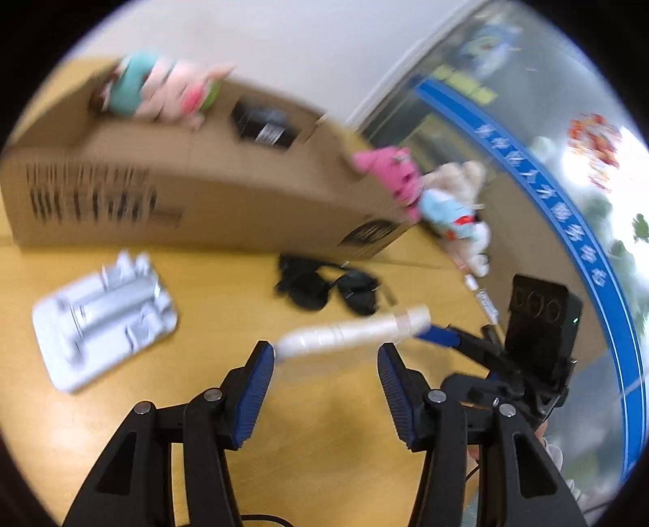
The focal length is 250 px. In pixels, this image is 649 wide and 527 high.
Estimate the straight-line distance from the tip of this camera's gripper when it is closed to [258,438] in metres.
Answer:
0.089

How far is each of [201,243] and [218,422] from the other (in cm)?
16.7

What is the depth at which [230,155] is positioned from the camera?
304mm

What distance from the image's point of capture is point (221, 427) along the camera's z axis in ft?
0.202

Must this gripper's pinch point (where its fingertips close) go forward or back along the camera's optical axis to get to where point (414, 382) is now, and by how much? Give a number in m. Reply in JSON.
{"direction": "back", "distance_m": 0.048}

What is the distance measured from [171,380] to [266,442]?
77 millimetres

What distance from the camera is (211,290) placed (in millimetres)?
191

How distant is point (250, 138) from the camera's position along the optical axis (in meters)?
0.345

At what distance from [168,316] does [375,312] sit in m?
0.231

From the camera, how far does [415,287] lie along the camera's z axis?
410 mm

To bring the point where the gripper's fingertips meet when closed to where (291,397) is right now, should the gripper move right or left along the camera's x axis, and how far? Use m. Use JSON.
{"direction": "left", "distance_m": 0.026}

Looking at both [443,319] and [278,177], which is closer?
[278,177]

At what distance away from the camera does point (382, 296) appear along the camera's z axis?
1.082 ft

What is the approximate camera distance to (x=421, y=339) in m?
0.235

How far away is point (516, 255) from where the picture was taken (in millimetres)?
612

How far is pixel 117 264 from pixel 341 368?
209 millimetres

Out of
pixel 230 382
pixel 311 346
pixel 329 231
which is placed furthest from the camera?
pixel 329 231

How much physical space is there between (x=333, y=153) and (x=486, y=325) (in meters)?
0.533

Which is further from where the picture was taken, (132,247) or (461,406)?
(132,247)

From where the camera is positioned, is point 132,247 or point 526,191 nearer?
point 132,247

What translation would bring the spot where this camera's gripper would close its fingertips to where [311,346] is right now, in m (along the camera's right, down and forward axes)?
(-0.009, 0.007, 0.023)

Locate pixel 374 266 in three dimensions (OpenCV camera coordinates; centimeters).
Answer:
(7.2, -2.0, 36.3)

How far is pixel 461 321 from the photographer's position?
17.92 inches

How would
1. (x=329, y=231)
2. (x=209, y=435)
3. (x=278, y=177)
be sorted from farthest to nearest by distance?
(x=278, y=177)
(x=329, y=231)
(x=209, y=435)

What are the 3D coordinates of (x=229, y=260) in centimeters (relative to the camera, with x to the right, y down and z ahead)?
(-8.8, -1.8, 21.7)

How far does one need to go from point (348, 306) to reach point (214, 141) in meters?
0.305

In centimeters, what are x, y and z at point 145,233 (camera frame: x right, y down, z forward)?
(-13.7, -3.6, 15.2)
